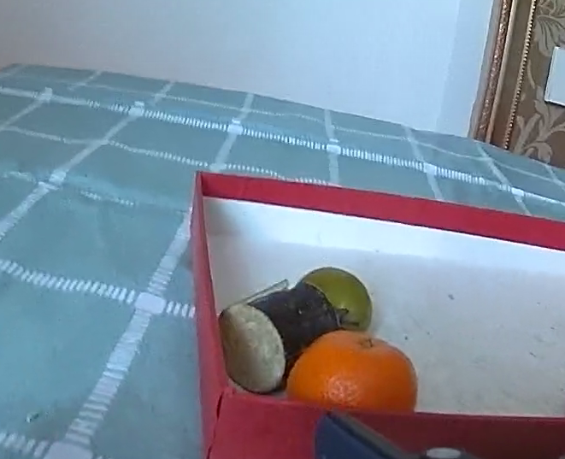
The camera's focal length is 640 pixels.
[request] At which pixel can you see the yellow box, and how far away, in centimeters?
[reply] I can't find the yellow box in this picture.
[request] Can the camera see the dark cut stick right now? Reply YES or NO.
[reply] YES
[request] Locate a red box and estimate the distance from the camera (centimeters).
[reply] x=256, y=435, 17.8 cm
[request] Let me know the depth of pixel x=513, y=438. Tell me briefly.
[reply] 19.1 cm from the camera.
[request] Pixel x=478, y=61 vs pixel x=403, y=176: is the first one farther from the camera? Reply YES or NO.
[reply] YES
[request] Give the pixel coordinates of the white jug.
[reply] This image doesn't seem to have a white jug in it.
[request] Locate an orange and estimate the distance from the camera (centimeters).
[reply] x=351, y=373, 19.1 cm
